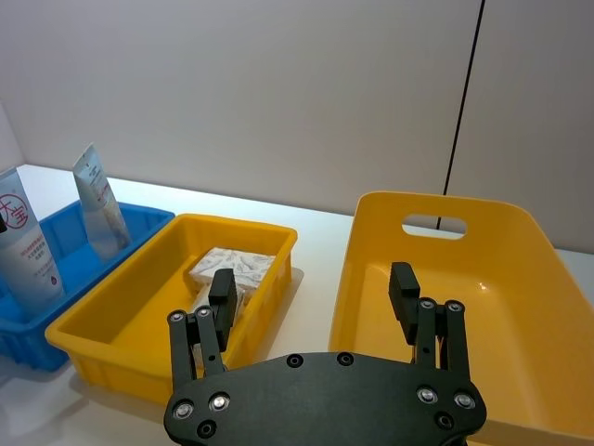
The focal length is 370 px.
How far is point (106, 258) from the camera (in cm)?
47.9
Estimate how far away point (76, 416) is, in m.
0.333
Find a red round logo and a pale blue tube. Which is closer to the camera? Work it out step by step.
Red round logo: pixel (13, 212), depth ≈ 37.2 cm
Pale blue tube: pixel (98, 200), depth ≈ 43.6 cm
Comparison: 37.2 < 43.6
Answer: red round logo
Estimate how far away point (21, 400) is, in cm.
34.5
